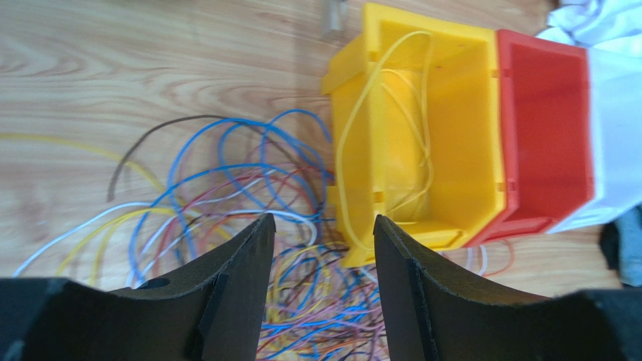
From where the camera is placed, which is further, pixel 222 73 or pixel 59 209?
pixel 222 73

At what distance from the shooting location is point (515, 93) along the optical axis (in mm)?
353

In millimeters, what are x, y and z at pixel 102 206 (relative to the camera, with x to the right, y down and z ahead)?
(-149, 15, 215)

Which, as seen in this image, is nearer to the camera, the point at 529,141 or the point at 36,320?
the point at 36,320

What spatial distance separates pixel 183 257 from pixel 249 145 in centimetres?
9.5

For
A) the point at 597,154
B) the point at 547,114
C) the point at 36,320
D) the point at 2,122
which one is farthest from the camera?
the point at 547,114

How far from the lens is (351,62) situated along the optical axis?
0.225m

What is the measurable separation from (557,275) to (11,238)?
534 mm

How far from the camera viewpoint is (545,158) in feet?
1.083

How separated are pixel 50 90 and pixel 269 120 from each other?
0.461ft

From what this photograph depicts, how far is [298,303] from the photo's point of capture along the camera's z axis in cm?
26.4

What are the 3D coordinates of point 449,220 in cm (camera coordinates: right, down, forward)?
(11.0, 3.3, 29.0)

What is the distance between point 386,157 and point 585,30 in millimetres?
293

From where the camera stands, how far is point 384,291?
4.79 inches

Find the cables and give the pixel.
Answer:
[249,180]

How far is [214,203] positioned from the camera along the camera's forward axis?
24.2cm

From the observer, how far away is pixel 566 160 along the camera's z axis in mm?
312

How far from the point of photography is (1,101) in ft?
0.637
